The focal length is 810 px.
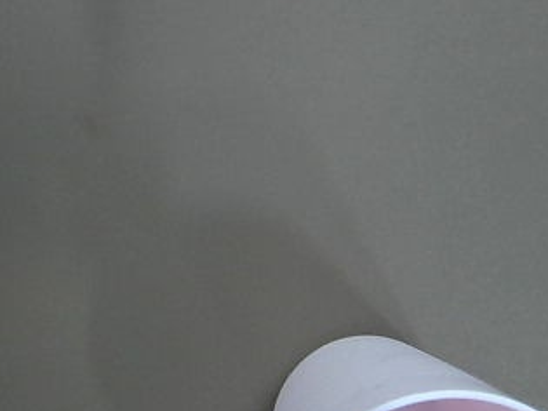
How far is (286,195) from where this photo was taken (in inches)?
9.82

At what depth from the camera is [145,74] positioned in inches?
9.47

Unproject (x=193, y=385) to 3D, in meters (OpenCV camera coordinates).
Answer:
(-0.025, 0.055, 0.252)

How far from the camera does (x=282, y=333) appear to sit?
0.832 ft

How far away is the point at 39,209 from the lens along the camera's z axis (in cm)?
24.1

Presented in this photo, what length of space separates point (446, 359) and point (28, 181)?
0.140 metres

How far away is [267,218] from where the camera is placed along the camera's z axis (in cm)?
24.9

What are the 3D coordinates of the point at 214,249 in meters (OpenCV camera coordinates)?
(-0.018, 0.014, 0.248)

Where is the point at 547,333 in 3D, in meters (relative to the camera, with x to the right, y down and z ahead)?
(0.086, 0.040, 0.264)

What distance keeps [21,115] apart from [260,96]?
0.236 ft

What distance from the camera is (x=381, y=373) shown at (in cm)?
19.9

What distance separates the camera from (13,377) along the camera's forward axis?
0.245m

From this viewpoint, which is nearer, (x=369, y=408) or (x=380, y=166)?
(x=369, y=408)

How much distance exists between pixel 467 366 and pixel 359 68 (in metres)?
0.099

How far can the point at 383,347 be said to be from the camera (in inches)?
9.19

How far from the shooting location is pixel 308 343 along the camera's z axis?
255 mm

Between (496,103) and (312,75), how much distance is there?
58 mm

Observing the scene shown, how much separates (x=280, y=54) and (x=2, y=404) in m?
0.136

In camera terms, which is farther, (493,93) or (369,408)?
(493,93)

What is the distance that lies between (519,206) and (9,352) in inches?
6.43
